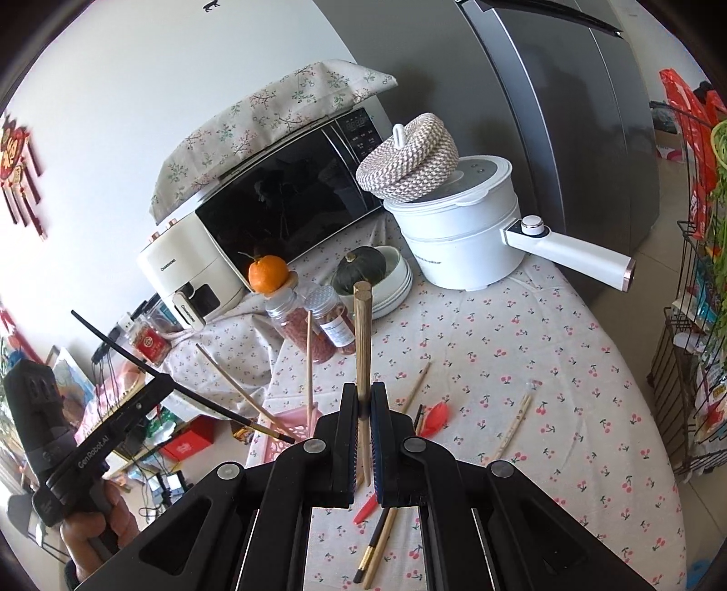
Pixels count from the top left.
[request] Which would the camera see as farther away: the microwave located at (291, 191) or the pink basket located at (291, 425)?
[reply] the microwave
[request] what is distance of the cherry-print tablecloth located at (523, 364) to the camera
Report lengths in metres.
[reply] about 0.327 m
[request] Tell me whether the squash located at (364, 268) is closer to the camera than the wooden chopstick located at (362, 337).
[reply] no
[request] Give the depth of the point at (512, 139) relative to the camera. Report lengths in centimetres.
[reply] about 40.8 cm
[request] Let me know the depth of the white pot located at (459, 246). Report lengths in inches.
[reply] about 15.7 in
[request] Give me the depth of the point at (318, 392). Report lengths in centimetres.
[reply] about 46.8 cm
